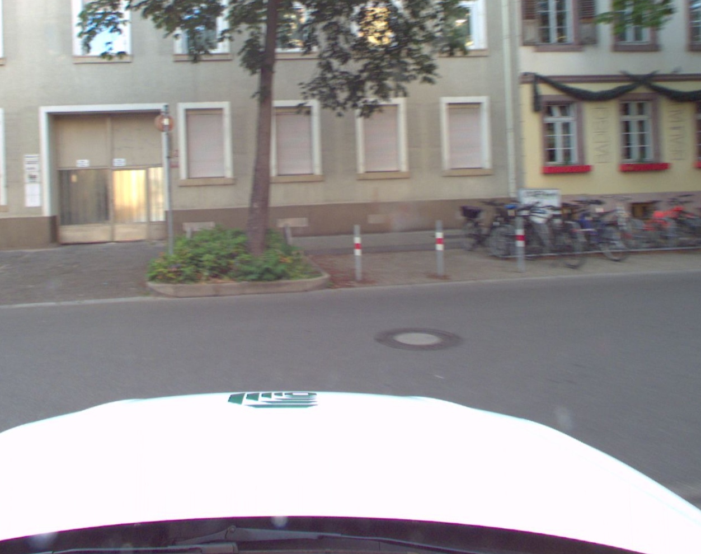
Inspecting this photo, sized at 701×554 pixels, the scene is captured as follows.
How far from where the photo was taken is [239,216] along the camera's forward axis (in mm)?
14803

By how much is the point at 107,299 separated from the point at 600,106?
1519 cm

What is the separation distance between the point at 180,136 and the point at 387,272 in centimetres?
758

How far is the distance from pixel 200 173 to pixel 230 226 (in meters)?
3.10

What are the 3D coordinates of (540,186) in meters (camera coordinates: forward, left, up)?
(16.91, -5.45, 2.72)

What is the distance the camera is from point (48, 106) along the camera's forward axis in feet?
43.1

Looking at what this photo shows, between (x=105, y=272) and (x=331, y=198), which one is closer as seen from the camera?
(x=105, y=272)

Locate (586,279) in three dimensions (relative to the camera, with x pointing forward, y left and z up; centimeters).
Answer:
(939, -360, 3)

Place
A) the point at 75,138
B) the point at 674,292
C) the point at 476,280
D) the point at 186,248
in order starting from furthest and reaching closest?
the point at 75,138 > the point at 476,280 > the point at 186,248 > the point at 674,292

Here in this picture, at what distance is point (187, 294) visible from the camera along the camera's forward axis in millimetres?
8362

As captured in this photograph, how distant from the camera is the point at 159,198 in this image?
14.8m

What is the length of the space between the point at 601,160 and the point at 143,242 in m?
13.7

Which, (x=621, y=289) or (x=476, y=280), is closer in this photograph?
(x=621, y=289)

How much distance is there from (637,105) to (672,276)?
32.9 feet

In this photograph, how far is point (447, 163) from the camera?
16092mm

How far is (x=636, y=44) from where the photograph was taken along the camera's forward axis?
16.9 meters

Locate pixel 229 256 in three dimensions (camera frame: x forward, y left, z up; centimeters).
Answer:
(916, 211, 33)

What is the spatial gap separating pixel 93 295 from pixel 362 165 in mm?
9085

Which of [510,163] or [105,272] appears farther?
[510,163]

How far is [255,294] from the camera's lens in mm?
8369

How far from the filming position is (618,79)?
16956 millimetres

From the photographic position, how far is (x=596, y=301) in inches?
299

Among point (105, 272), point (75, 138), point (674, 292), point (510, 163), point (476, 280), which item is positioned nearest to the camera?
point (674, 292)
